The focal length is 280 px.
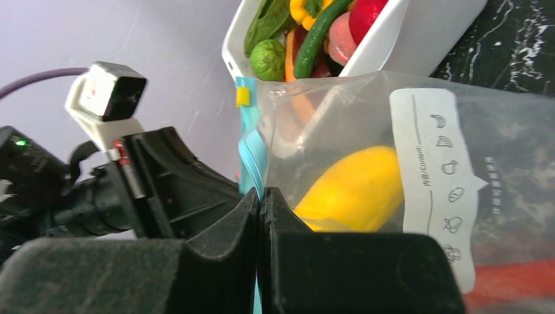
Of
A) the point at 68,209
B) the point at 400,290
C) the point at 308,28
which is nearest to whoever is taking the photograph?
the point at 400,290

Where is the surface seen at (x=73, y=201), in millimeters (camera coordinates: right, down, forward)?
(-178, 36, 244)

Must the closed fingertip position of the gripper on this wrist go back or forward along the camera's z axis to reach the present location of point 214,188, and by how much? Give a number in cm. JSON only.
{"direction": "forward", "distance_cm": 8.3}

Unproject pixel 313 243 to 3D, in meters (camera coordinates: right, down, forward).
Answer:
(0.004, 0.010, 0.034)

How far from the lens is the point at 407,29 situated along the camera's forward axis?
11.32 inches

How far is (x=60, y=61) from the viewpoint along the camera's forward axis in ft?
1.839

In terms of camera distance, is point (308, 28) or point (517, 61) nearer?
point (517, 61)

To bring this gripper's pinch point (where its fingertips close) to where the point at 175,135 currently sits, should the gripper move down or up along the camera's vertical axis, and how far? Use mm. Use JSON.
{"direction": "up", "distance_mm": 40}

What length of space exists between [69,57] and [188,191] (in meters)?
0.535

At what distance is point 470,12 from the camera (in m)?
0.321

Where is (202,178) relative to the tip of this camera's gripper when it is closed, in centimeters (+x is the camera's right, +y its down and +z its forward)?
(-5.5, -0.2, 8.8)

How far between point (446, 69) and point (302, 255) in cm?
40.3

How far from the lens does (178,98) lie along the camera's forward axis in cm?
68.9

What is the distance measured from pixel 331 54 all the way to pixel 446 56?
5.85 inches

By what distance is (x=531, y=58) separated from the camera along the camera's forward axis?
0.287 metres

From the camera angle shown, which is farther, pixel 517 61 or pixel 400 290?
pixel 517 61

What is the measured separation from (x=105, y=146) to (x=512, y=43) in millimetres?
414

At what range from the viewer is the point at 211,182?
0.237 m

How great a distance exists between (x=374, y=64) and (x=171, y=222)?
0.812 feet

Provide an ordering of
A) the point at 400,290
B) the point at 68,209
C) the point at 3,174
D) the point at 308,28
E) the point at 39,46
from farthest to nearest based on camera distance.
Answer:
1. the point at 39,46
2. the point at 308,28
3. the point at 68,209
4. the point at 3,174
5. the point at 400,290

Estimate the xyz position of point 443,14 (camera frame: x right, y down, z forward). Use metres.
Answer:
(0.177, -0.156, 0.301)

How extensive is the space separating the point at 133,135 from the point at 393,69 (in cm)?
27.3

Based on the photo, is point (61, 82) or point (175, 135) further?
point (61, 82)

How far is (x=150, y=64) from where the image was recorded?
645 mm

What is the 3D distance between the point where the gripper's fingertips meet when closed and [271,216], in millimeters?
53

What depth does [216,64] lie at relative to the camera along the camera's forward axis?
722mm

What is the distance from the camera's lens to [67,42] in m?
0.561
